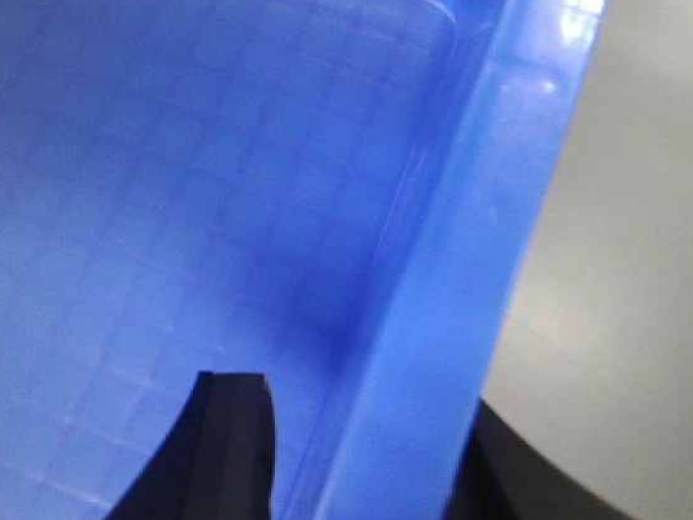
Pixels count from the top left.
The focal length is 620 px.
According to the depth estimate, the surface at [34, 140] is 0.257 metres from the camera.
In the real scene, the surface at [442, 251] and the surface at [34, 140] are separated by 0.222 metres, point to point.
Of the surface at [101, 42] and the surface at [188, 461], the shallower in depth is the surface at [188, 461].
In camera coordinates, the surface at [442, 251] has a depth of 0.097 metres.
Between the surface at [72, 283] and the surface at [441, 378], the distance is 0.199 metres.
